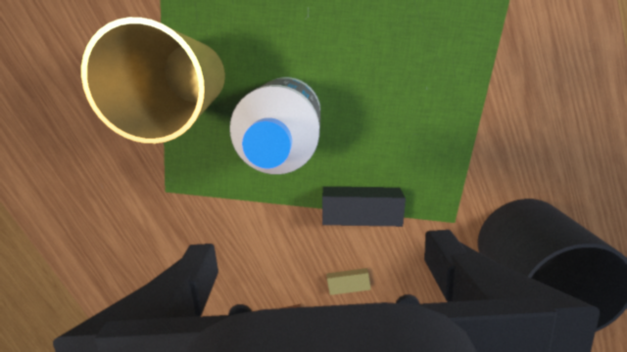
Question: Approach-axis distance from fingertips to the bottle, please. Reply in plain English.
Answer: Depth-wise, along the approach, the bottle lies in front of the fingers by 114 mm.

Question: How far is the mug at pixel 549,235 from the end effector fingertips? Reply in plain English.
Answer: Straight-line range from the fingertips to the mug at pixel 549,235: 267 mm.

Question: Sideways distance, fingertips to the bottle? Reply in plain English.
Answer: The left/right displacement of the bottle relative to the tool tip is 23 mm left.

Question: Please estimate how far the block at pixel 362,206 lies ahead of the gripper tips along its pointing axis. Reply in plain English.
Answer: The forward offset of the block at pixel 362,206 from the gripper's fingertips along the gripper's axis is 211 mm.

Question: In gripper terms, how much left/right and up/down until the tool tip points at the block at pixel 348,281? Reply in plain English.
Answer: To aim the arm at the block at pixel 348,281, jog it 38 mm right and 170 mm down.

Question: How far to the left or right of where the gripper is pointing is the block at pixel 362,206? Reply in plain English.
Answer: The side-to-side move that centers the gripper on the block at pixel 362,206 is 47 mm right.

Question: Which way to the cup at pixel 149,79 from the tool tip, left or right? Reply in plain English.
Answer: The side of the gripper that the cup at pixel 149,79 is on is the left.

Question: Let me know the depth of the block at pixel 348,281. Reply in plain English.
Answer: The z-distance from the camera to the block at pixel 348,281 is 402 mm.

